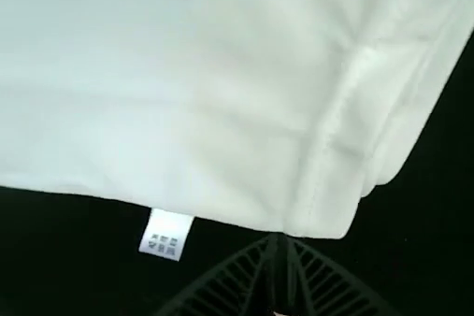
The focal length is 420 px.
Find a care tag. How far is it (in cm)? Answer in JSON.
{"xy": [163, 242], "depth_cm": 21.7}
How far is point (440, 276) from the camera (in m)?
0.21
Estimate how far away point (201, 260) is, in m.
0.22
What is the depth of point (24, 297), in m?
0.26
